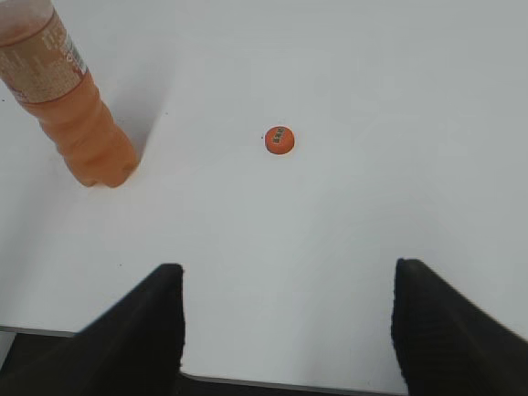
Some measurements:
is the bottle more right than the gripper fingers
No
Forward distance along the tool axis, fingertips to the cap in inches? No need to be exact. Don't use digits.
Thirteen inches
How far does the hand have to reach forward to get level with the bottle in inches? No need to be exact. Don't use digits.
Ten inches
